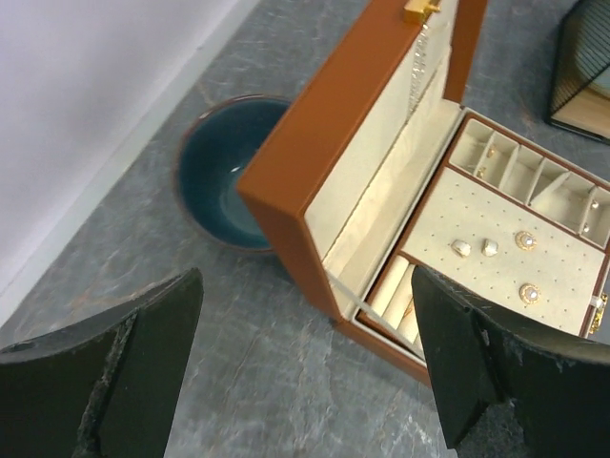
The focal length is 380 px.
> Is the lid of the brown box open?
Yes, it's open.
> depth check: the spot at (523, 275) vs the teal bowl at (224, 181), which is farther
The teal bowl at (224, 181).
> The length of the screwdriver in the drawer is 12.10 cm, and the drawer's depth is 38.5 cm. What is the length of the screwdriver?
12.10 cm
> How far from the camera would you say the spot at (432, 109) is? (Unit: inches)
12.7 inches.
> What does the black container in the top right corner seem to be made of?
Wire mesh
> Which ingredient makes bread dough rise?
Yeast
> What's the camera's distance to the spot at (317, 441)? (Unit: inches)
11.9 inches.
> Depth check: which is nearer the camera, the spot at (141, 201) or the spot at (501, 218)?
The spot at (501, 218).
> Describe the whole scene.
An open brown jewelry box with a cream lining sits on a grey surface, with small pieces of jewelry inside. A dark teal bowl is behind its lid, and part of a black mesh container shows in the top right corner. Two dark gripper fingers reach in from the bottom of the view.
